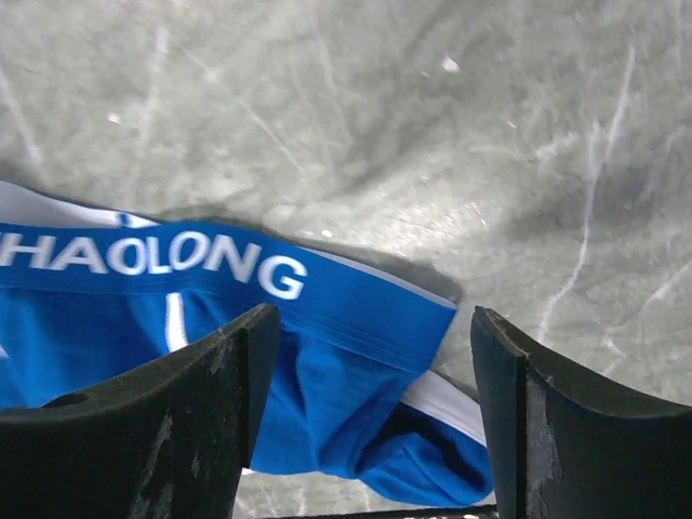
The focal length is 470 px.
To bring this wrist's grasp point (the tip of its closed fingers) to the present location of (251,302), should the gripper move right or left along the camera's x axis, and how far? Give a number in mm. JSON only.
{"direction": "left", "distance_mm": 46}

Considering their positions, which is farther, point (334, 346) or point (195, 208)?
point (195, 208)

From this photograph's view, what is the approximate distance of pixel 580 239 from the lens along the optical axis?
155 mm

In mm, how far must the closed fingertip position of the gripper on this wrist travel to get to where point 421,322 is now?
40

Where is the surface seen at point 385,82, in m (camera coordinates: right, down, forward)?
(0.013, -0.057, 0.151)

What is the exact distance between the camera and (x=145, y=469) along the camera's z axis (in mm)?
75

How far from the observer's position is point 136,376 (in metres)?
0.095

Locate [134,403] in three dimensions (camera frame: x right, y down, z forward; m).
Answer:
(-0.033, 0.023, 0.077)

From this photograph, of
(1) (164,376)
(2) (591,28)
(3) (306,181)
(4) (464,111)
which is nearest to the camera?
(1) (164,376)

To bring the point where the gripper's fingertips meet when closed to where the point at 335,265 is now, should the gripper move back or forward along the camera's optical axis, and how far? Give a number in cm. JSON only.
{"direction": "forward", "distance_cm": 3.8}

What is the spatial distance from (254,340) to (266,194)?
0.074 metres

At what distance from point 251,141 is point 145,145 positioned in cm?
4.9

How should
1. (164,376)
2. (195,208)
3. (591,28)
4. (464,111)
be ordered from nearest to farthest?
(164,376)
(591,28)
(464,111)
(195,208)

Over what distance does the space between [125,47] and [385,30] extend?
9.7cm

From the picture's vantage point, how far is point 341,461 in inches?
7.50

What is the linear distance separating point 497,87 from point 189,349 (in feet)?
0.375

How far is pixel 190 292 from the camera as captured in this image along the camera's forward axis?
189mm

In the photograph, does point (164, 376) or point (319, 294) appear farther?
point (319, 294)

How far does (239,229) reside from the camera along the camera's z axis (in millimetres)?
192

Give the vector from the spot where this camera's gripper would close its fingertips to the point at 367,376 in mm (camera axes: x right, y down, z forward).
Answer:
(-1, 28, 35)

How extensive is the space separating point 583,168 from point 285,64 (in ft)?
0.341

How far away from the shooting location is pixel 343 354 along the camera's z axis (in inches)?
7.24

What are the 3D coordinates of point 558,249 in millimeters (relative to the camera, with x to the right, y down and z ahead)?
(75, -4, 160)

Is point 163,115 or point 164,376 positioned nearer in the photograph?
point 164,376

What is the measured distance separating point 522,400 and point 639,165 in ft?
0.310

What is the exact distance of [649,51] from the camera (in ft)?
0.399

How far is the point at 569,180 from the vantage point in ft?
0.481
